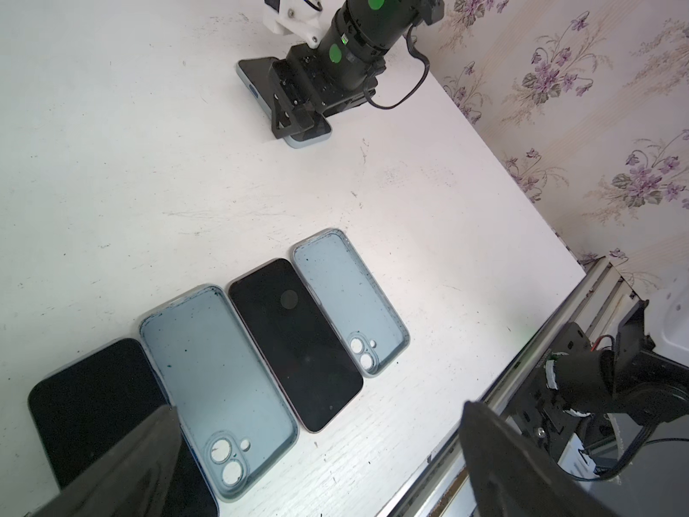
So how far away from us is the surface at x=242, y=112 in this picture, in centimetres? A rough figure will do.
37 cm.
The black phone near x=94, y=403 is how far from the camera, in centimetres? A rough figure will do.
Approximately 19 cm.
the camera and the surface at x=310, y=493 less than 20 cm apart?
No.
What's the depth of the empty blue case near x=205, y=366 in this frame, in centimetres? A rough figure will do.
About 24 cm.
Looking at this photo, what's the depth of the surface at x=586, y=177, in centimetres? A rough figure will do.
About 57 cm.
Distance from the black phone near x=94, y=403 to the empty blue case near x=205, y=366, in centimetres? A rough figure will do.
I'd say 8 cm.
